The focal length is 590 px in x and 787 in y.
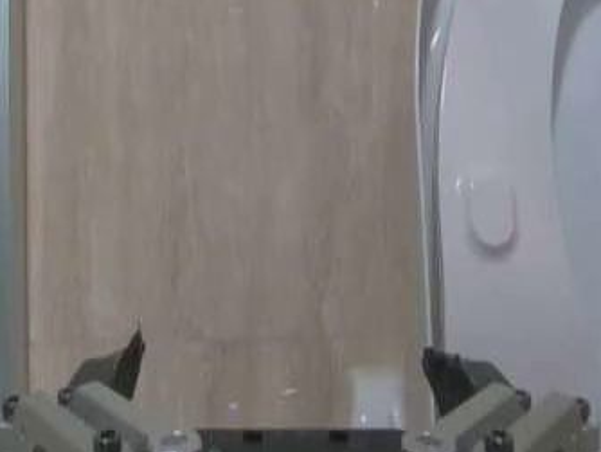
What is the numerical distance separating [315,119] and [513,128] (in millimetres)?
275

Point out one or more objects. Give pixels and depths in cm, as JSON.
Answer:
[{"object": "lid", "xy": [483, 99], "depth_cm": 40.8}]

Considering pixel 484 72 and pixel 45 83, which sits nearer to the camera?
pixel 484 72

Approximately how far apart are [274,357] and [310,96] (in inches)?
8.57

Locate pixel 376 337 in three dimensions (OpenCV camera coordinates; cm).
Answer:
(8.0, 9.0, 64.0)

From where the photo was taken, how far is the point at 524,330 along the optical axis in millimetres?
379

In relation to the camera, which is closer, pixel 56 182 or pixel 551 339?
pixel 551 339

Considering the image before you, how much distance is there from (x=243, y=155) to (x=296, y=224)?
0.264ft

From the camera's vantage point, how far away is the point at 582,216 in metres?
0.46

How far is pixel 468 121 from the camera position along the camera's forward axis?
1.321 feet

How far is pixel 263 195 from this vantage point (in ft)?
2.09

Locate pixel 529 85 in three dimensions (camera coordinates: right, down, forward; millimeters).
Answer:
(161, -74, 417)

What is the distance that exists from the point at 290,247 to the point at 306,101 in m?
0.12

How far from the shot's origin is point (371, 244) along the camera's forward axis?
0.64 m

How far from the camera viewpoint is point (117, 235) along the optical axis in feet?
2.05

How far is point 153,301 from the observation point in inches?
24.57

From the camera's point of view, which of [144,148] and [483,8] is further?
[144,148]

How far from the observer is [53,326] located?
61.5cm
